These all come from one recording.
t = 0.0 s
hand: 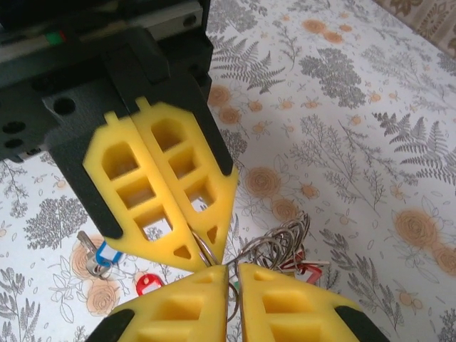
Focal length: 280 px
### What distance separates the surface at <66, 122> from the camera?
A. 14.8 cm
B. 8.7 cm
B.

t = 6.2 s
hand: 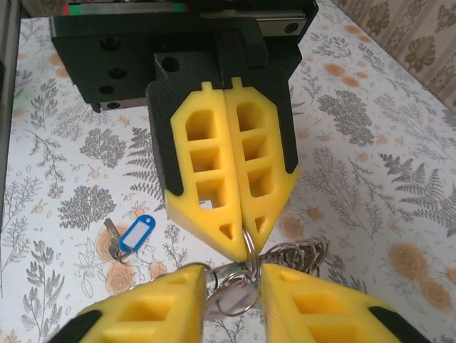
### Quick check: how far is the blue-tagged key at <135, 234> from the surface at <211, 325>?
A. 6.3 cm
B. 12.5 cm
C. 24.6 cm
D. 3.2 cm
B.

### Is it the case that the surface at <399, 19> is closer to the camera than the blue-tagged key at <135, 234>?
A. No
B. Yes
A.

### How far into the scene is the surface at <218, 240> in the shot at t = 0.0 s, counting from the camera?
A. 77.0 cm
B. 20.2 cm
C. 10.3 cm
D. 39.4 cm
C.

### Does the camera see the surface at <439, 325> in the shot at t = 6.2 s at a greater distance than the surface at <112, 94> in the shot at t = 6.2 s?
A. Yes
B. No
A.

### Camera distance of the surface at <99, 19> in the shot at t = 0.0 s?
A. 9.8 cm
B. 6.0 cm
A.

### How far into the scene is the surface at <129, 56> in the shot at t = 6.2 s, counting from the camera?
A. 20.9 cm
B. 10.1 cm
B.

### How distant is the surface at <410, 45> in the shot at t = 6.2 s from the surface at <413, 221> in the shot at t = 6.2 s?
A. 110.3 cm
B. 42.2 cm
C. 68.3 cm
B.

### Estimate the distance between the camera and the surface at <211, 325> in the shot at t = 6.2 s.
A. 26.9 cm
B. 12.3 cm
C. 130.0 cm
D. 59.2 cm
A.

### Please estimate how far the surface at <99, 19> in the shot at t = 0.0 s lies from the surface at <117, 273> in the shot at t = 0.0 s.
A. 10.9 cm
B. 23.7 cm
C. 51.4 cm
B.

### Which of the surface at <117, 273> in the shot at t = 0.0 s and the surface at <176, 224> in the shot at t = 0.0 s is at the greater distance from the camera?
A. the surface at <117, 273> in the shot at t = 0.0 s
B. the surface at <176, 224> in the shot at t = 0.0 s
A.

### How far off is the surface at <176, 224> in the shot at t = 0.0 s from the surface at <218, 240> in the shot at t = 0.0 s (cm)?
1.7 cm

